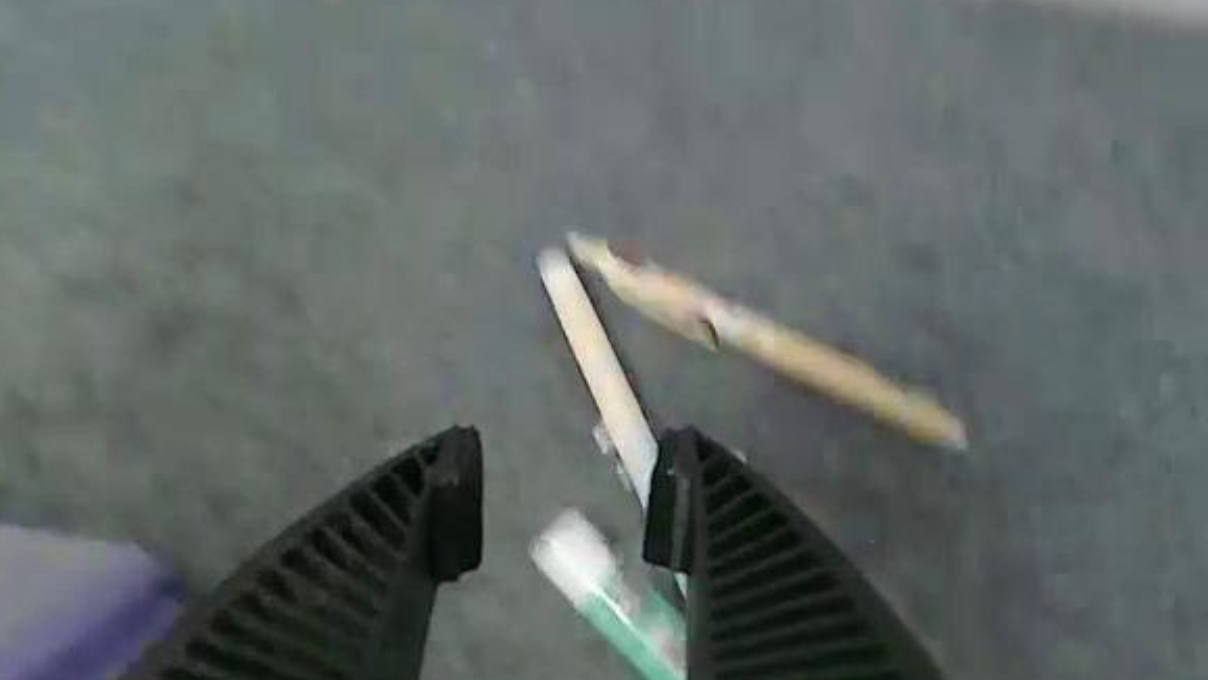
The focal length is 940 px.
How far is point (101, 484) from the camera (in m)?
0.277
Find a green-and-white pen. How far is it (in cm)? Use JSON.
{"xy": [601, 591], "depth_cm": 27.3}
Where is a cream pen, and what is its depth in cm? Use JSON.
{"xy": [593, 347], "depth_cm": 29.8}
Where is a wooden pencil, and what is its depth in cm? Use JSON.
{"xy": [768, 338], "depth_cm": 31.3}
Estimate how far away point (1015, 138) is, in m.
0.356
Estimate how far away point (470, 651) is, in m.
0.266
